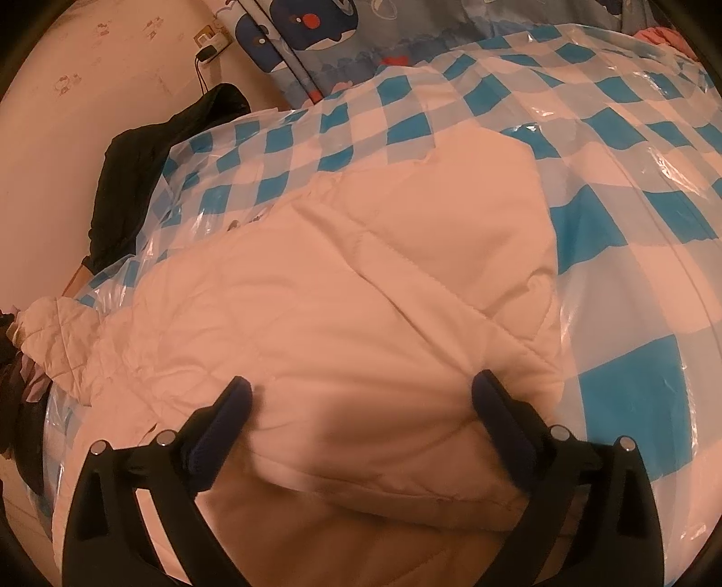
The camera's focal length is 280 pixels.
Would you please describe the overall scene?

A pale, padded garment lies folded on a shiny checked covering, with a dark gripper reaching in from the bottom. Dark fabric lies off to the left, near a plain wall with a plug in an outlet. Patterned fabric with cartoon whales is visible along the top.

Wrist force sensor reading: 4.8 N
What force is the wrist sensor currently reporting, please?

The wrist sensor is reporting a force of 4.8 N.

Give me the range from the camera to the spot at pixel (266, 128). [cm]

The depth is 45.5 cm.

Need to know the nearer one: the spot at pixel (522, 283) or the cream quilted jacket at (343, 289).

That's the spot at pixel (522, 283).

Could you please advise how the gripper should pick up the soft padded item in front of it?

Pinch a fold gently and lift slowly.

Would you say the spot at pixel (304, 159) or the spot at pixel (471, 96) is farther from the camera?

the spot at pixel (304, 159)

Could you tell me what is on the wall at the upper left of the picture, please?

It is an electrical outlet with a black plug and cable.

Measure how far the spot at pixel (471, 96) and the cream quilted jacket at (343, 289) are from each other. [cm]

That's roughly 30.6 cm.

